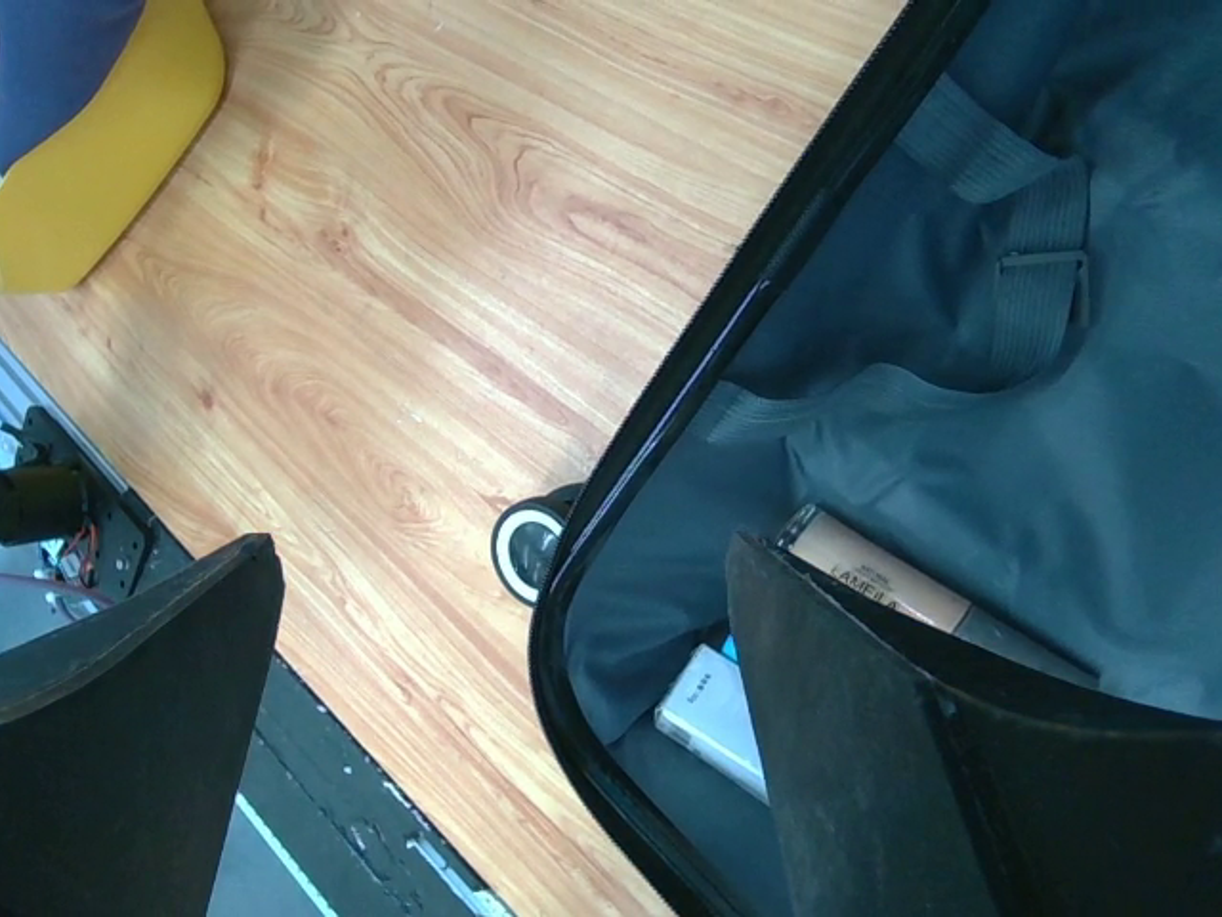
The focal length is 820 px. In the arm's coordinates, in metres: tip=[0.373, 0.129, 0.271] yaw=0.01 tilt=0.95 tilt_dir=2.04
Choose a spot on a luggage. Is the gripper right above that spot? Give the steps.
Luggage: at (991, 362)
Where the gripper would land: (779, 469)
Offset right in the image ≈ 0.074 m
Offset up in the image ≈ 0.041 m
Image right, in the arm's axes = (cos(yaw), sin(yaw)) = (cos(0.01), sin(0.01)) = (1.000, 0.010)
Image up, in the arm's axes = (-sin(yaw), cos(yaw)) = (-0.010, 1.000)
Move = offset right × image right + offset up × image up = 0.074 × (1.000, 0.010) + 0.041 × (-0.010, 1.000) = (0.074, 0.042) m
New position = tip + move = (0.373, 0.129) + (0.074, 0.042) = (0.447, 0.171) m
Length of the move = √(0.074² + 0.042²) = 0.085 m
Lined up (within 0.02 m)? 0.085 ≥ 0.02, so no
